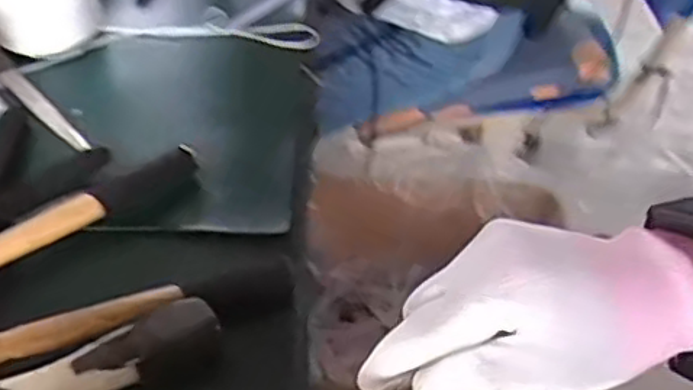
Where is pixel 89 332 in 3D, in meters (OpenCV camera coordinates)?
(-0.168, 0.090, 0.509)

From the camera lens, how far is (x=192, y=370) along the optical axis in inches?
20.57

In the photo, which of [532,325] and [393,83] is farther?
[393,83]

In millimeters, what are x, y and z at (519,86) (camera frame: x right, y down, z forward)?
(246, -157, 1277)

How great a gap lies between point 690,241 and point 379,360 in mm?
149

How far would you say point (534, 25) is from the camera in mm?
1255

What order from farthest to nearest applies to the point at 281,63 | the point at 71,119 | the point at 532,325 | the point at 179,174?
the point at 281,63 > the point at 71,119 > the point at 179,174 > the point at 532,325

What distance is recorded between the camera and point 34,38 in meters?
0.78

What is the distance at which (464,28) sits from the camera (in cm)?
117.1

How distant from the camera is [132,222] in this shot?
2.009 ft

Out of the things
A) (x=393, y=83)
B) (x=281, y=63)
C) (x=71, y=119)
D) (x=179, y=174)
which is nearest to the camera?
(x=179, y=174)

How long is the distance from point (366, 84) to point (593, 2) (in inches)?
20.05

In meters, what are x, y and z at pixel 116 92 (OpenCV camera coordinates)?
(-0.225, -0.101, 0.780)

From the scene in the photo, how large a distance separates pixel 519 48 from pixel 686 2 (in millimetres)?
422

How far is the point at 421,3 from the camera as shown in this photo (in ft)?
3.75

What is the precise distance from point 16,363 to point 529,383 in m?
0.32

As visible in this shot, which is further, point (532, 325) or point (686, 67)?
point (686, 67)

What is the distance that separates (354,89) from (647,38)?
1.43 metres

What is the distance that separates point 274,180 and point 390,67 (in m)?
0.56

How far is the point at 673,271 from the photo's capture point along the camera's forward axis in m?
0.38

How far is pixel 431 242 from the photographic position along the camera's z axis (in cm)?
115.7

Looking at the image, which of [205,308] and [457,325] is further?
[205,308]

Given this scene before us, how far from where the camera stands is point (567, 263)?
366 mm
